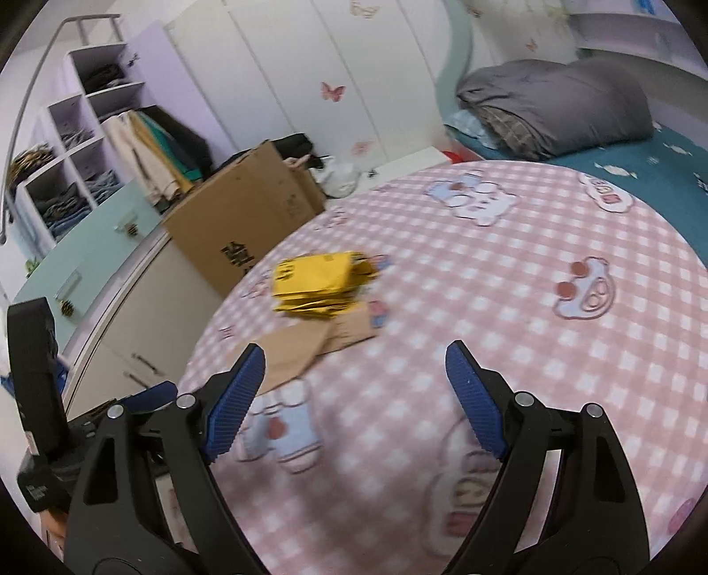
Does the tall cardboard box at pixel (247, 212) lie farther from the camera than the yellow crumpled packet at pixel (321, 283)?
yes
Does the surface at (465, 362) lie farther from the camera than the pink checked cloth at pixel (509, 274)?
no
Does the surface at (432, 83) lie farther from the camera than the surface at (288, 212)?
yes
Does the grey duvet at pixel (553, 110) lie farther from the camera than the surface at (244, 397)?
yes
Does the surface at (127, 228) lie farther from the camera than the surface at (458, 369)?
yes
how far is it the pink checked cloth at pixel (509, 274) to the grey duvet at pixel (553, 110)
about 90 centimeters
How far apart, point to point, are the yellow crumpled packet at pixel (321, 283) and the tall cardboard box at pixel (247, 212)?
about 71 centimeters
The surface at (192, 321) closer than 55 centimeters to the lens?
no
